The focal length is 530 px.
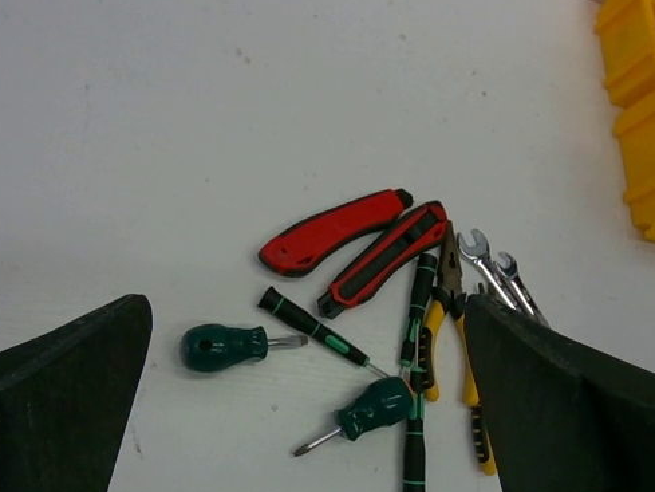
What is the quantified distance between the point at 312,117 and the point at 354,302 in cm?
17.9

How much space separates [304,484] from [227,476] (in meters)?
0.056

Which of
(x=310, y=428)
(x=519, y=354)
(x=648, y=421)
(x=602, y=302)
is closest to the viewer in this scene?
(x=648, y=421)

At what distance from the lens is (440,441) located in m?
0.414

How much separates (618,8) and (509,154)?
0.275 meters

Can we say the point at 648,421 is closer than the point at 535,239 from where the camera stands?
Yes

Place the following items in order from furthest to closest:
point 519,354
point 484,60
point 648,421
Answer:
point 484,60
point 519,354
point 648,421

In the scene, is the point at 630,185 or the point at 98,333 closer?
the point at 98,333

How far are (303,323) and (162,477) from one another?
14.2cm

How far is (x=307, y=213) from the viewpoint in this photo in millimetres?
445

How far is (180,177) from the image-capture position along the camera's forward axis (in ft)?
1.375

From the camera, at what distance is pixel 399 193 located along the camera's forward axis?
1.556 ft

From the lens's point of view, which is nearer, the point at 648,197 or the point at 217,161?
the point at 217,161

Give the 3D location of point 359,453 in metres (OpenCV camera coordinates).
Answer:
(0.024, 0.156, 0.390)

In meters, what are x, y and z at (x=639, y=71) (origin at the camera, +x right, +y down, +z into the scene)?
(0.355, -0.198, 0.591)

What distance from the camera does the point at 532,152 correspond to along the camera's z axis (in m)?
0.558

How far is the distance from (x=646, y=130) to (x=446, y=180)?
0.252 metres

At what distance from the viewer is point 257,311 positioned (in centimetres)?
40.2

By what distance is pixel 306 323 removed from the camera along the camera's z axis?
0.400 metres

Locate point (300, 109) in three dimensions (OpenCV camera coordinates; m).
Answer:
(-0.025, -0.125, 0.480)

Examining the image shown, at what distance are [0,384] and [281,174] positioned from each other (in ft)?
1.236

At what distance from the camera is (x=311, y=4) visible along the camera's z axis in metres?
0.529

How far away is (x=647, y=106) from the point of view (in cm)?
57.2
